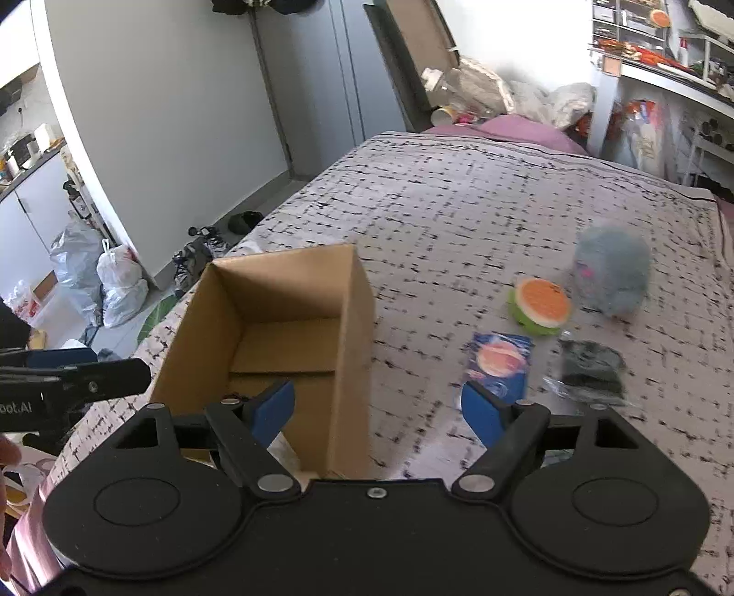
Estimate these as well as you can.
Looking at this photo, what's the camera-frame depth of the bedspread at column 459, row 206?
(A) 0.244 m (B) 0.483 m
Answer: B
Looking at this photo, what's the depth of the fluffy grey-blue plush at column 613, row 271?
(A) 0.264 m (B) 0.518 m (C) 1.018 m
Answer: A
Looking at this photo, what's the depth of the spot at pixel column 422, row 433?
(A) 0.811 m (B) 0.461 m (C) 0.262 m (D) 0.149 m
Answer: C
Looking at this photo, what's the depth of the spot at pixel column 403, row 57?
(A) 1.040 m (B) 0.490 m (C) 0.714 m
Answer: C
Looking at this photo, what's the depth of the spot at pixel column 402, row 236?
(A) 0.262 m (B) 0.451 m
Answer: B
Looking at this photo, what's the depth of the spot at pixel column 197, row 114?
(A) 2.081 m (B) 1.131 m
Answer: B
